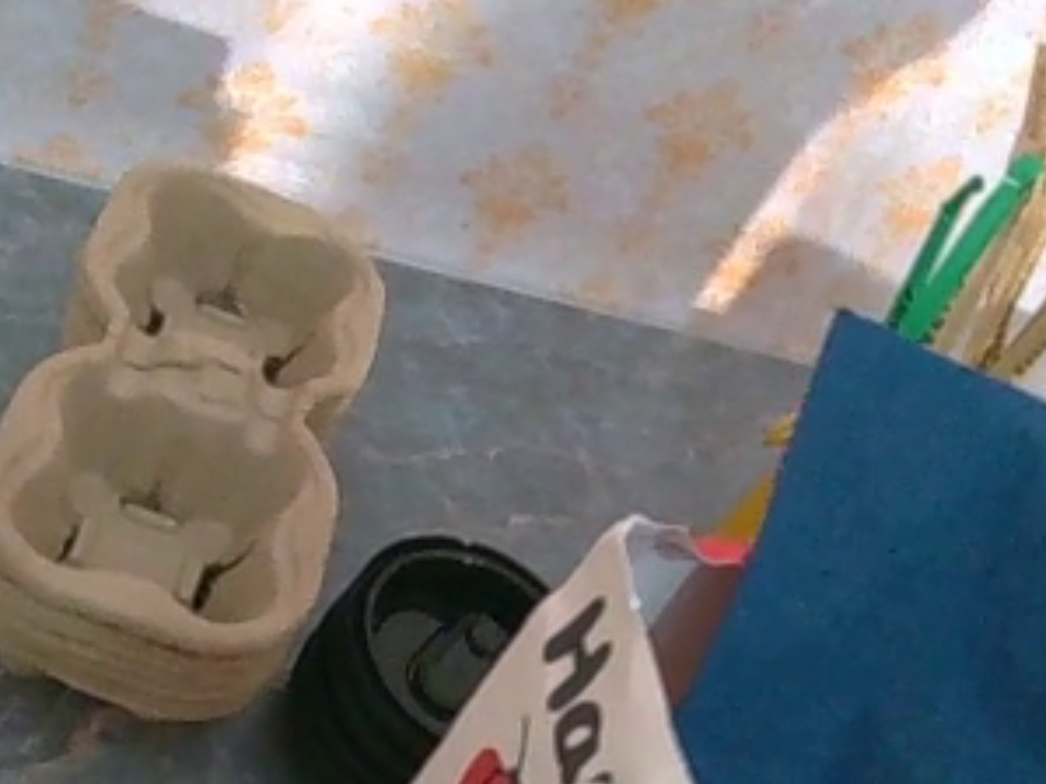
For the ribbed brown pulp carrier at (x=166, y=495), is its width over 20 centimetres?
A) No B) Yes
A)

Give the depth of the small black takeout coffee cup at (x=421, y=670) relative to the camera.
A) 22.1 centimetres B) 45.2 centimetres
B)

